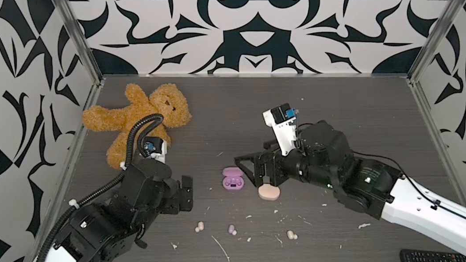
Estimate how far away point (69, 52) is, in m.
1.116
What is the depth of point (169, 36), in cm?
115.0
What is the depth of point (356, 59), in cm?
124.7
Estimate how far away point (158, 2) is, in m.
1.060
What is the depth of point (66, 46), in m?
1.085
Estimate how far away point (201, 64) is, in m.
1.255
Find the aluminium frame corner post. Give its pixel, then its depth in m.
(437, 37), 1.128 m
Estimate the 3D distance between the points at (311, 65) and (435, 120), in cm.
47.3
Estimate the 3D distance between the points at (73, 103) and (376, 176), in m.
1.000
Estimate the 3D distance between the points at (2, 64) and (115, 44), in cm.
41.3
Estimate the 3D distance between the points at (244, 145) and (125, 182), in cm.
57.5
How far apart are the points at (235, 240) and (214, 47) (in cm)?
65.6
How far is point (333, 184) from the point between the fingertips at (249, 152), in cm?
21.6
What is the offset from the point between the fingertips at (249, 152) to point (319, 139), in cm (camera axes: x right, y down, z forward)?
10.5, -4.3, -18.5
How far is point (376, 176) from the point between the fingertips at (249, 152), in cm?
27.0
